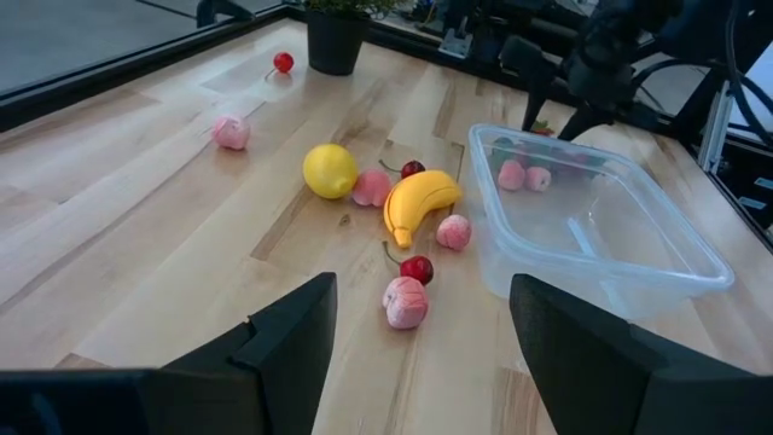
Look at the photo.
Determine the 3D coordinates of the lemon in the camera frame, defined as x forward, y right, z up, and express them in inches.
=> [15.0, -2.3, 1.9]
Assuming the axes x forward, y right, z up, what is the location of the yellow banana in inches relative to the camera?
=> [15.1, 1.1, 0.7]
